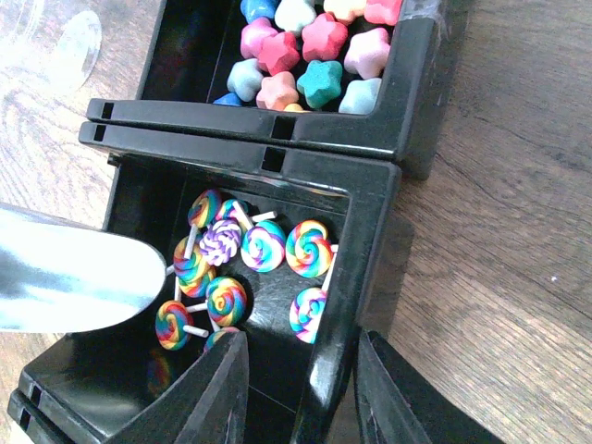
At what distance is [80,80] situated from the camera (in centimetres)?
31.5

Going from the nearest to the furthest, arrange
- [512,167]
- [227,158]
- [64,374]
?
[227,158] < [512,167] < [64,374]

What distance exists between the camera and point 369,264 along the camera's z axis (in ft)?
0.297

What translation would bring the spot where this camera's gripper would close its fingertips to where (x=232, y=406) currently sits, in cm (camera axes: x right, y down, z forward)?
(-1.6, 0.8, -1.3)

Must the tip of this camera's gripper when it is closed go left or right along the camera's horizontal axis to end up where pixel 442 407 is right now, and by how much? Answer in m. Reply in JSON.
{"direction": "right", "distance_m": 0.022}

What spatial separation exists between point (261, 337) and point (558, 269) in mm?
126

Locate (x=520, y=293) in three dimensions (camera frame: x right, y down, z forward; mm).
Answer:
(86, 27, 135)

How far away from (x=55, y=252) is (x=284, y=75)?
0.131 meters

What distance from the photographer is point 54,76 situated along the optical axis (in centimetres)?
34.0

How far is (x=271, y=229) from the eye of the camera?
0.171 m

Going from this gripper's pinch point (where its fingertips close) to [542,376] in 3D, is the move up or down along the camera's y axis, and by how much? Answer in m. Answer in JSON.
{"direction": "down", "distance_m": 0.022}

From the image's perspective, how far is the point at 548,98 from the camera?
138mm

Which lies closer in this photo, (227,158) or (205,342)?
(227,158)

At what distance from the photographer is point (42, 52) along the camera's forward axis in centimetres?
35.9

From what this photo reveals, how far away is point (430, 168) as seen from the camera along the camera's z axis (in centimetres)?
15.1

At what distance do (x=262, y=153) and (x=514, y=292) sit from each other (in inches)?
4.26

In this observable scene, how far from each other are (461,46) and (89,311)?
0.200m

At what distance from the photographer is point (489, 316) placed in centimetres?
13.9

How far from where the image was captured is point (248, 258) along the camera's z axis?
0.571 ft

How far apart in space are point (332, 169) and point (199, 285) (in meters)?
0.119

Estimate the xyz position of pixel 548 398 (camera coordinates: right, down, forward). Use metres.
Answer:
(0.091, 0.063, 0.127)

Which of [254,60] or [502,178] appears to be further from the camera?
[254,60]

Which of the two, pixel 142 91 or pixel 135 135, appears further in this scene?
pixel 142 91

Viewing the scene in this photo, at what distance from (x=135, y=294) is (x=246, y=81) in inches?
4.67

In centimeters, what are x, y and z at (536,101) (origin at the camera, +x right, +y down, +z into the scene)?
(9.5, -4.7, 14.0)

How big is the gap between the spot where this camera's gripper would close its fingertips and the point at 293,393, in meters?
0.079

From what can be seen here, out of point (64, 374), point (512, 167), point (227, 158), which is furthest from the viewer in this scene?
point (64, 374)
